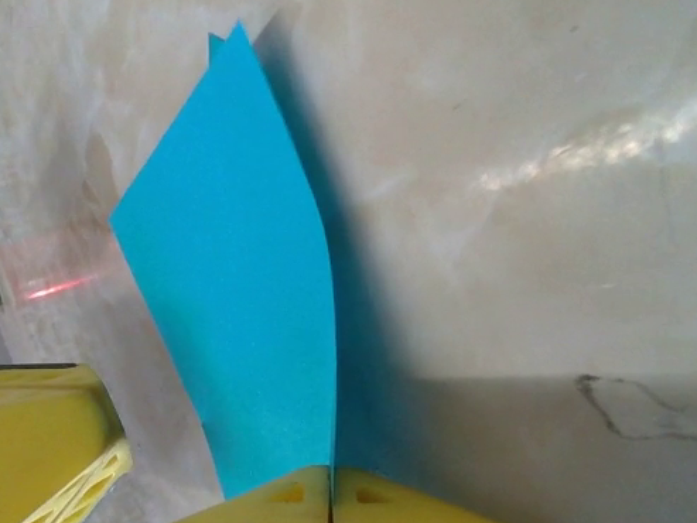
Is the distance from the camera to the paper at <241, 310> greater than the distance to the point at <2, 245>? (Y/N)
N

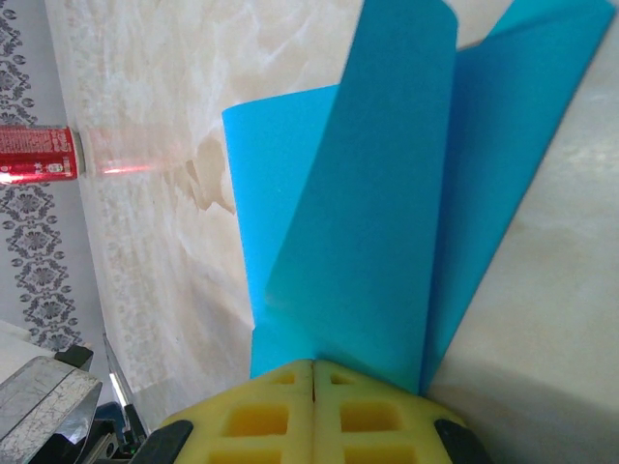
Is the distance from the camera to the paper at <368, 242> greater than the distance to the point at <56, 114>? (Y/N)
N

